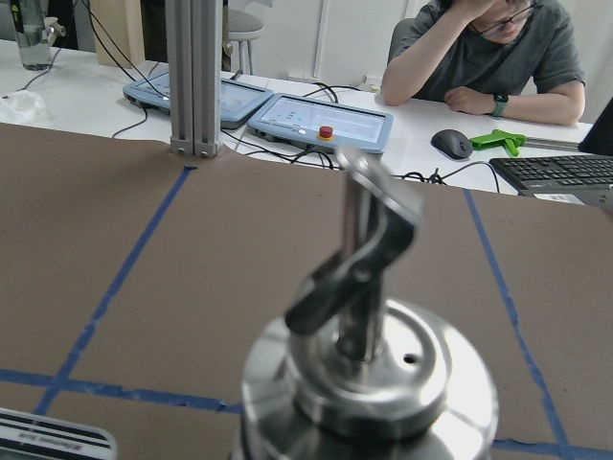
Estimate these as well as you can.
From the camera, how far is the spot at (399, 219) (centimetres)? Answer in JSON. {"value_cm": 15.4}
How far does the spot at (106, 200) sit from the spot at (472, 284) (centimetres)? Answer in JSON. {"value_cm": 43.4}
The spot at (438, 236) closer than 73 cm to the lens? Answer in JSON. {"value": true}
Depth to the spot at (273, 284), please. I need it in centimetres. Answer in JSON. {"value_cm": 44.9}
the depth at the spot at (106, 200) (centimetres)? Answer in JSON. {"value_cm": 52.9}
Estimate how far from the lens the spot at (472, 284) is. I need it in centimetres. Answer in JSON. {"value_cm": 48.7}
